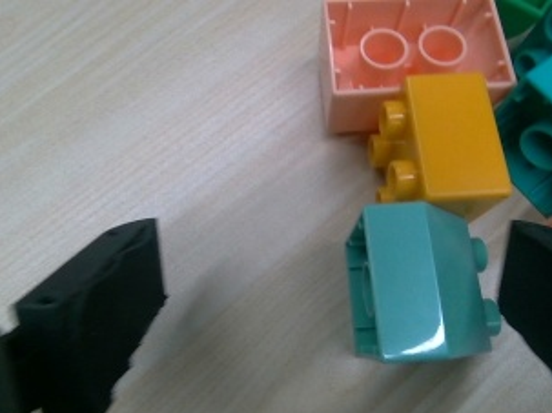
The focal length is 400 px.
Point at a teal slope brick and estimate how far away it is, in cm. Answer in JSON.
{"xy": [425, 319], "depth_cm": 7.8}
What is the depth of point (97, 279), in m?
0.064
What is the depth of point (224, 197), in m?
0.118
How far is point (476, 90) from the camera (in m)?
0.092
